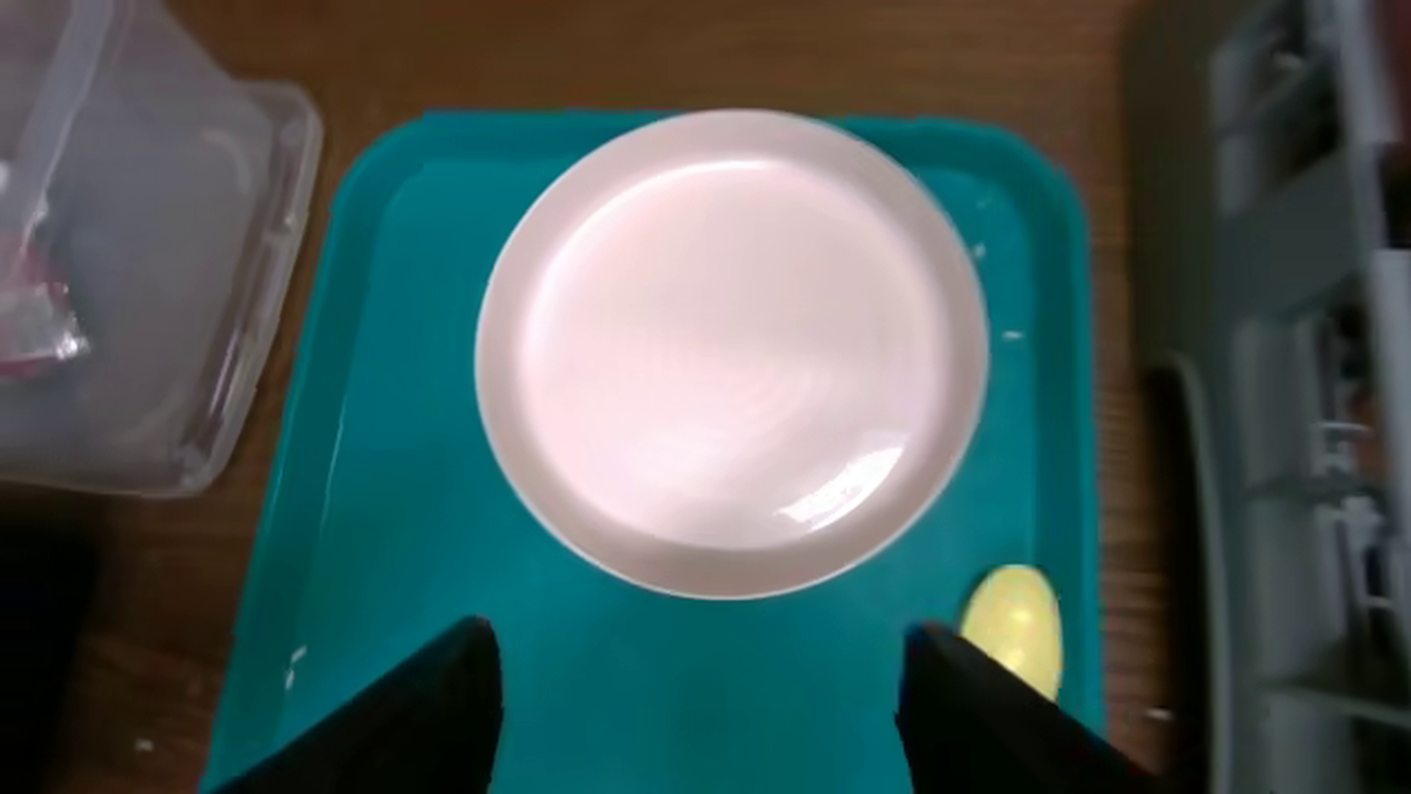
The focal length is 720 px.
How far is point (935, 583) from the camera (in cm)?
25.5
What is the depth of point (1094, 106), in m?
0.300
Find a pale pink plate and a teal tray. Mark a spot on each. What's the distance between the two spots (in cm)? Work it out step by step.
Pale pink plate: pixel (733, 349), depth ≈ 28.0 cm
Teal tray: pixel (397, 508), depth ≈ 28.1 cm
Offset across the image ≈ 14.6 cm
Depth offset = 28.1 − 28.0 = 0.1 cm
Total distance = √(offset across the image² + depth offset²) = √(14.6² + 0.1²) = 14.6 cm
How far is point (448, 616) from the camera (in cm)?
26.9
